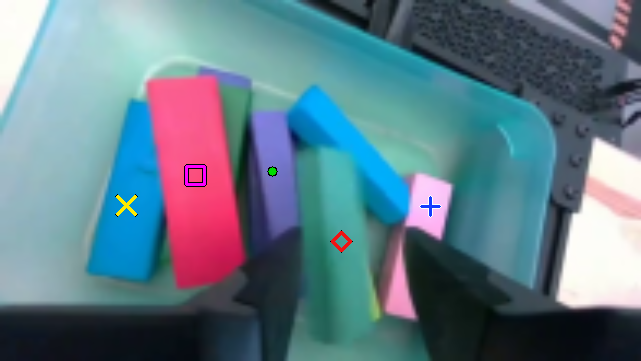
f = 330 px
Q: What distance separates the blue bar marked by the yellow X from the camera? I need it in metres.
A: 0.136m.
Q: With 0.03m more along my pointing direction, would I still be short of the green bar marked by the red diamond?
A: No.
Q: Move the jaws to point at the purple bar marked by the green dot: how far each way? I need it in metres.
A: 0.031m to the left and 0.013m up.
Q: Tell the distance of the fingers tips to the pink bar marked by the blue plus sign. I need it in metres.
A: 0.081m.
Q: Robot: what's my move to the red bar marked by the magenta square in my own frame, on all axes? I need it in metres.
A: 0.056m to the left, 0.017m up and 0.015m forward.
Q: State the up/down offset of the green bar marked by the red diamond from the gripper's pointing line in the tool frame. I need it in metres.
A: 0.013m down.
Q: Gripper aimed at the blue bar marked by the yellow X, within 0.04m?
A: No.
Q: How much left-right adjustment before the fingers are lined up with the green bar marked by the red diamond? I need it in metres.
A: 0.003m to the left.
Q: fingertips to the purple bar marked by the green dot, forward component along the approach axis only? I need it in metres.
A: 0.030m.
